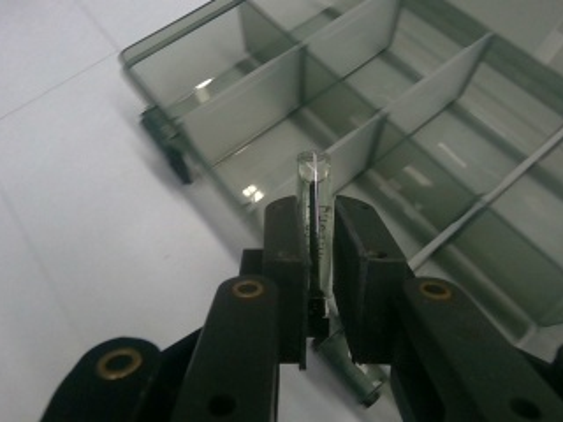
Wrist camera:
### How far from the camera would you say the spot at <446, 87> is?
Around 16.8 cm.

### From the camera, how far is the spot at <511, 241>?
Around 12.8 cm.

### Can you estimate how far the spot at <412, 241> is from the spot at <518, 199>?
Around 5.3 cm.

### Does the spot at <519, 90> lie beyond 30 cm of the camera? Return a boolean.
False

